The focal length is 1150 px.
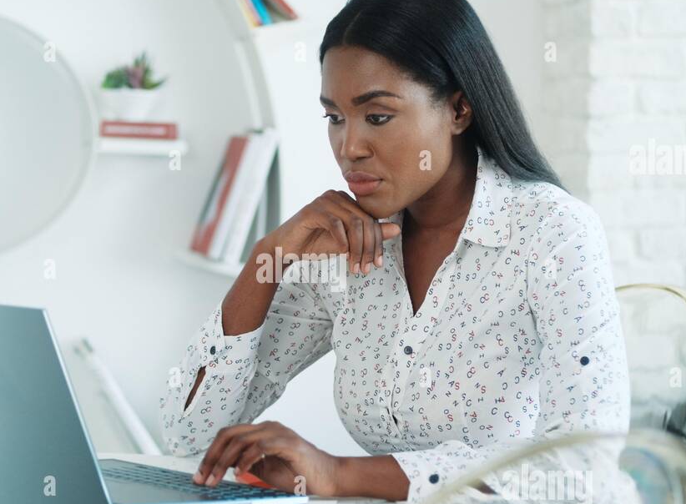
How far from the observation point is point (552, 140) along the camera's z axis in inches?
117

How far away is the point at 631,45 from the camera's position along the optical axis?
112 inches

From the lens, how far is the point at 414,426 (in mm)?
1547

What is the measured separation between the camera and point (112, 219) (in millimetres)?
2657

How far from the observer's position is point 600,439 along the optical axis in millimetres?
671

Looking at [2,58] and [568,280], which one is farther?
[2,58]

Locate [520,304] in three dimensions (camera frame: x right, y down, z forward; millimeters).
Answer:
(236, 70, 1542)

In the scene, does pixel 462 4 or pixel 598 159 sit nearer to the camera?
pixel 462 4

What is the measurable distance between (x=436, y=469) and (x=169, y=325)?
1.48m

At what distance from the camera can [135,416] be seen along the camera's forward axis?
259cm

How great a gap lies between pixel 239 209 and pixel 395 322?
998 millimetres

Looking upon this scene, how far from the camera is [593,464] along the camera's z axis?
0.79 m

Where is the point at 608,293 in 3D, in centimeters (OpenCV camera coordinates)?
(34, 5, 148)

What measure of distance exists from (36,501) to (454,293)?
2.30ft

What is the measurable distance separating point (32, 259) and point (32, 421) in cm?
163

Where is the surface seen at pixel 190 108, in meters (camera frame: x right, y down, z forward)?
(-0.36, -0.34, 2.70)

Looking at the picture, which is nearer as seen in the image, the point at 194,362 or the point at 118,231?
the point at 194,362

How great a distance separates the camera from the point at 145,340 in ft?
8.80

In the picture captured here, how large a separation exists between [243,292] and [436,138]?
0.35 m

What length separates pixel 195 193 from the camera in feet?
8.93

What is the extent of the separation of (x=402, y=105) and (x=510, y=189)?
20 cm
